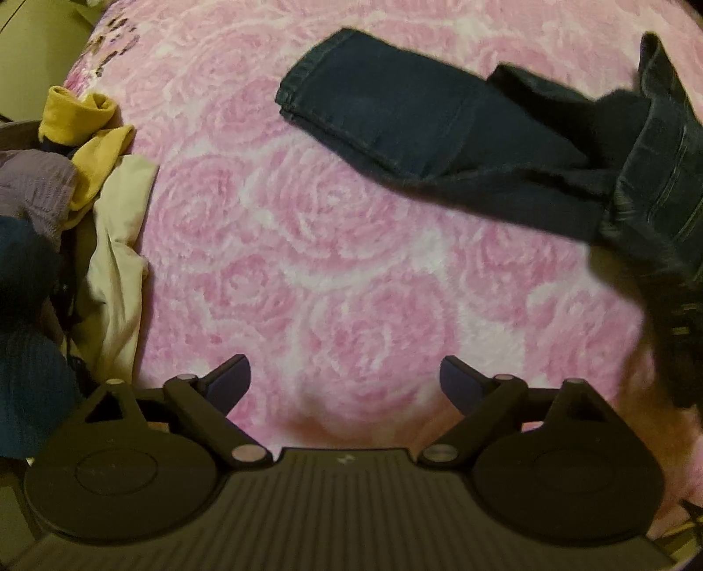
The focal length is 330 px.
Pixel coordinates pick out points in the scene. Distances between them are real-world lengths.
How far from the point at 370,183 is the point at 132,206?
25.1 centimetres

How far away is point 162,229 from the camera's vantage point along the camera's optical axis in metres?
0.302

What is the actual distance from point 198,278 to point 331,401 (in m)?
0.164

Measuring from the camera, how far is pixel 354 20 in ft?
1.007

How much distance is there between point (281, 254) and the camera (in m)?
0.276

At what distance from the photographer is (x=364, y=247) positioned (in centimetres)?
26.6

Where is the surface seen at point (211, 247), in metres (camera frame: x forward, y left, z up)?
(0.289, 0.124, 0.031)

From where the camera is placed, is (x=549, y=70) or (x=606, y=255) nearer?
(x=606, y=255)

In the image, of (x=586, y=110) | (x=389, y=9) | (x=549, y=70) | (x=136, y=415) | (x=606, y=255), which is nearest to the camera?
(x=136, y=415)

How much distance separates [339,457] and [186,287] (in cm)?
27.2

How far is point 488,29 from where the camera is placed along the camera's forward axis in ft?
0.917

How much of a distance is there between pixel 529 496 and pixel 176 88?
481 millimetres

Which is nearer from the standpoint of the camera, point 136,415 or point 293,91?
point 136,415

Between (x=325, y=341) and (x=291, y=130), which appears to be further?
(x=291, y=130)

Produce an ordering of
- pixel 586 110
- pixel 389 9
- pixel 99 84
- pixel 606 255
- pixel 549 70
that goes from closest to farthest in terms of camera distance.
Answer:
pixel 586 110, pixel 606 255, pixel 549 70, pixel 389 9, pixel 99 84

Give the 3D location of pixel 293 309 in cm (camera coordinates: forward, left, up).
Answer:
(26.7, 4.2, -2.4)

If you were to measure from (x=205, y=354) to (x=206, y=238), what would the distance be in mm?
108

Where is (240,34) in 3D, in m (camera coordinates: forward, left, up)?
(0.333, 0.139, 0.329)

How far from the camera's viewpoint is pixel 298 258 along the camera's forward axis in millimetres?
273

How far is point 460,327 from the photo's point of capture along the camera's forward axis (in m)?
0.242

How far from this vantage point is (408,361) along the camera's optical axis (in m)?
0.244

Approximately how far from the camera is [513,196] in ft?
0.776

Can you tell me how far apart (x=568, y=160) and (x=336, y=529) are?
306mm
